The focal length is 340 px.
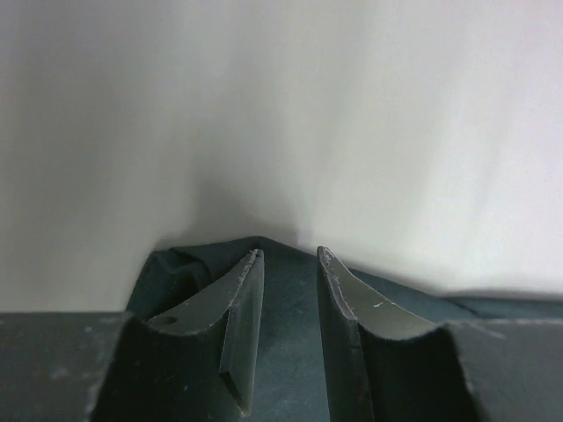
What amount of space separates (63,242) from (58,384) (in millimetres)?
102

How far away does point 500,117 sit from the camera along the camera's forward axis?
197mm

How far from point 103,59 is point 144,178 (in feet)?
0.130

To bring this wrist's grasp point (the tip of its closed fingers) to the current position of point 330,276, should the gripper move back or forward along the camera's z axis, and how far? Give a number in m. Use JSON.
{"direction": "back", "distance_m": 0.039}

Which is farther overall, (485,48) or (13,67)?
(485,48)

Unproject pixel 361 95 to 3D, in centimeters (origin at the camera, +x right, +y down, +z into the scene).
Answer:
(3.4, -5.2, 15.2)

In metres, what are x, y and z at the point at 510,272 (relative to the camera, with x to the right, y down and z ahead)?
(0.167, 0.045, 0.252)

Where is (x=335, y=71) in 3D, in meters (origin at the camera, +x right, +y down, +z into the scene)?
(0.021, -0.059, 0.143)

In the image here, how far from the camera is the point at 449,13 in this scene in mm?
160

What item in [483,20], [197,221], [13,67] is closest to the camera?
[13,67]

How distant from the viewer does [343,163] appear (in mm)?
158

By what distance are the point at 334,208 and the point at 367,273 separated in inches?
1.79

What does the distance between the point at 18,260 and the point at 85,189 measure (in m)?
0.032

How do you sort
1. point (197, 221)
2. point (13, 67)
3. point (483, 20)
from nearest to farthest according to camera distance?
point (13, 67) → point (197, 221) → point (483, 20)

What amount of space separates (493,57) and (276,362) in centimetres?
19.5

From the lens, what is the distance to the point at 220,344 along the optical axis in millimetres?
62

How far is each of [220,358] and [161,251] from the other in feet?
0.257

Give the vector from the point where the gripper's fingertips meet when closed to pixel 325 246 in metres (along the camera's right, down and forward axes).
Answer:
(0.018, -0.002, 0.017)

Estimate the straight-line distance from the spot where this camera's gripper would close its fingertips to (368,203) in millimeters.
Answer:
51

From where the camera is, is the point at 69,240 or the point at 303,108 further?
the point at 303,108

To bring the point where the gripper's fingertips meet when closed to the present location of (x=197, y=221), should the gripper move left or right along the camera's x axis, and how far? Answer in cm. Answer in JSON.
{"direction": "left", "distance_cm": 3.6}

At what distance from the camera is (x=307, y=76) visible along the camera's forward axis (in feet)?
0.454

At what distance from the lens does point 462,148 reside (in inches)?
7.52

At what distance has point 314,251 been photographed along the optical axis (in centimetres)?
16.4

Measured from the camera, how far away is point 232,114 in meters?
0.130

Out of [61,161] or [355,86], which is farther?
[355,86]

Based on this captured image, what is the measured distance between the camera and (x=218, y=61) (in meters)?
0.122
